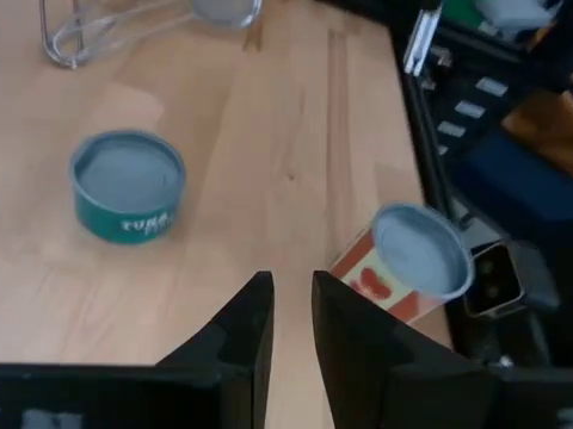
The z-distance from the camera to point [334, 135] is 36.5 cm.
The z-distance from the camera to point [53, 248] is 20.5 cm.
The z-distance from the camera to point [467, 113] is 67.1 cm.
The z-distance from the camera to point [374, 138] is 38.6 cm.
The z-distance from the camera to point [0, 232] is 19.9 cm.
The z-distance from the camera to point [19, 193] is 21.7 cm.
